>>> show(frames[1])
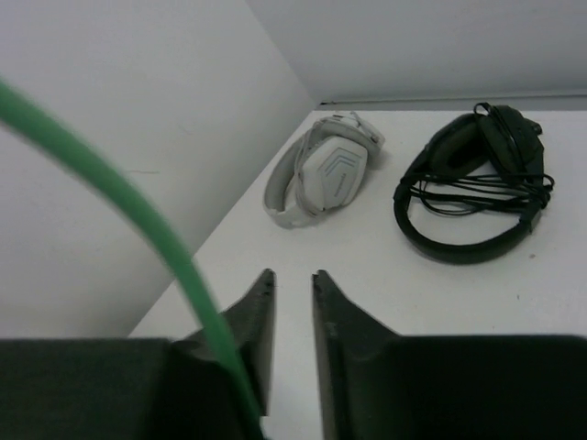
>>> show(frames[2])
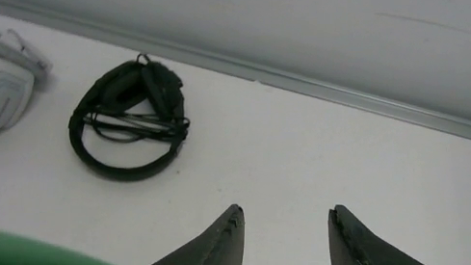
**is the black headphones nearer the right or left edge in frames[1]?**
right

